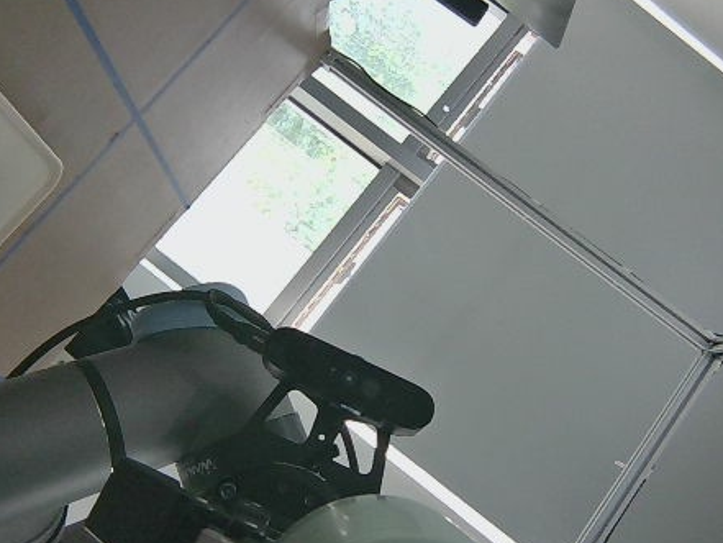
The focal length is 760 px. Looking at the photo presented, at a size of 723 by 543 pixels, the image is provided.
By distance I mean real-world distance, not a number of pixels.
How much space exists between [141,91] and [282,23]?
315 mm

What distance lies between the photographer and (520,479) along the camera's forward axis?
2.225m

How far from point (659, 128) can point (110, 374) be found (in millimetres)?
2414

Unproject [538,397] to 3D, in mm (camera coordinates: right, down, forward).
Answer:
(530, 378, 2257)

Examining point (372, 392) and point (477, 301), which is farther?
point (477, 301)

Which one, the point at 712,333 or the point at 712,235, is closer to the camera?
the point at 712,333

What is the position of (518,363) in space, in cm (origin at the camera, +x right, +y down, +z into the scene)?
(47.4, 27.7, 227.2)

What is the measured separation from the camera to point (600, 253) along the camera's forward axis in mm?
1403

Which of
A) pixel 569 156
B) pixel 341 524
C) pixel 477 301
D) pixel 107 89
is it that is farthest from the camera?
pixel 569 156

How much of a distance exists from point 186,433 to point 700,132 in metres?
2.452

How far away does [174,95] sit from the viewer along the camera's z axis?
1.042 m

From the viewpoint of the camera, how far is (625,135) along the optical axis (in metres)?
2.480

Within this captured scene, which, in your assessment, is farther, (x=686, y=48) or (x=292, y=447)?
(x=686, y=48)

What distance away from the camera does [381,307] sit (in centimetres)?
231.3

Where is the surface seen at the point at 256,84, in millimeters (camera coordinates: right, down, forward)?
(-172, -307, 1259)

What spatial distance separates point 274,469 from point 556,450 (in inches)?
80.80

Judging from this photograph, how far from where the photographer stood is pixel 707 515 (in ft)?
7.347

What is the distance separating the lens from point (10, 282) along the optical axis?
1.006m

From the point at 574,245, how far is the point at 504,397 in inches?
37.44

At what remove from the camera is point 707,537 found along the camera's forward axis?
7.319 feet

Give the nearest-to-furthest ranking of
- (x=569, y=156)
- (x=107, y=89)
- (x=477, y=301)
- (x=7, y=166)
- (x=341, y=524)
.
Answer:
(x=341, y=524) < (x=7, y=166) < (x=107, y=89) < (x=477, y=301) < (x=569, y=156)

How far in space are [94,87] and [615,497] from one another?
39.65 inches

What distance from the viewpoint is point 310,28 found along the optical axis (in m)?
1.296
